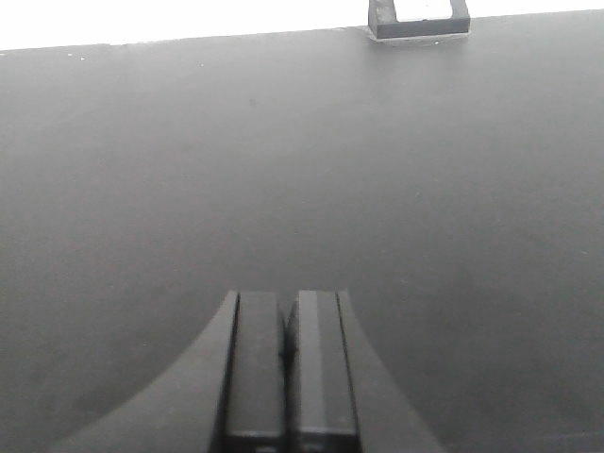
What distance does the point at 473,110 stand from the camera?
0.509m

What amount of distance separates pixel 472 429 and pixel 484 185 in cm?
21.4

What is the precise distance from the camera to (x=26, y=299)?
32.0 centimetres

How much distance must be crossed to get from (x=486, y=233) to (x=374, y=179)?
10.1 centimetres

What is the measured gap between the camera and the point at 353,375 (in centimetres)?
8.5

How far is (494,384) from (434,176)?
0.189 metres

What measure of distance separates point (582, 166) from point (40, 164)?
512mm

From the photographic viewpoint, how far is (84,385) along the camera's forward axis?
265 mm

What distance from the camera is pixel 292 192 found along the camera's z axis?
1.300 feet

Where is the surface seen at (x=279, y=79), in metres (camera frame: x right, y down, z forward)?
(-0.015, -0.173, 0.640)

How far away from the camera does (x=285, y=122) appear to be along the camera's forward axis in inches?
20.60

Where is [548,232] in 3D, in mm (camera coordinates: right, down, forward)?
(189, 20, 345)

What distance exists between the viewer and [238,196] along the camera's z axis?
396mm

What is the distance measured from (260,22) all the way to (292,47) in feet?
0.559

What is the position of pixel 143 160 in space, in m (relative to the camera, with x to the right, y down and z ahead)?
(-0.147, -0.045, 0.467)

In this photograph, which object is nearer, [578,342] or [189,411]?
[189,411]

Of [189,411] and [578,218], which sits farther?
[578,218]

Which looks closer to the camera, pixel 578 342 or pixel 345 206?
pixel 578 342

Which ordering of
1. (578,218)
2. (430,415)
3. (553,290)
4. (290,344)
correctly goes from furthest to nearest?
(578,218) > (553,290) > (430,415) > (290,344)

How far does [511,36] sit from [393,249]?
555mm

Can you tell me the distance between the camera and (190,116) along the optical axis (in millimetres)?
557

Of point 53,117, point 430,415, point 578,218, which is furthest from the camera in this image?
point 53,117

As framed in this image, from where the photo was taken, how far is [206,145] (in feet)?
1.602
